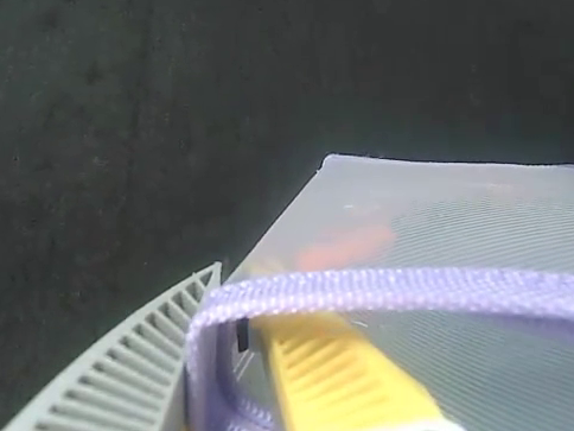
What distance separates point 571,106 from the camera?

It's roughly 0.300 meters from the lens.

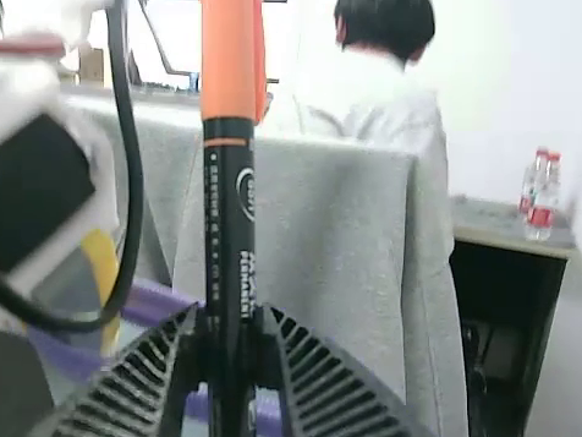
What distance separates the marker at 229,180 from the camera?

It's roughly 0.127 meters from the lens.

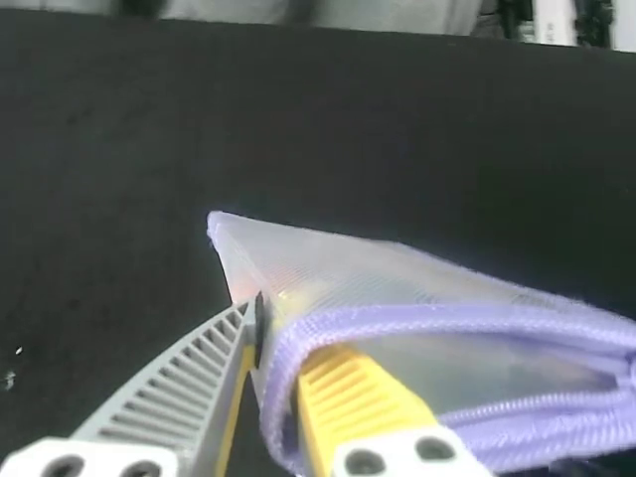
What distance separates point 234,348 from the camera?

It's roughly 0.107 meters from the lens.

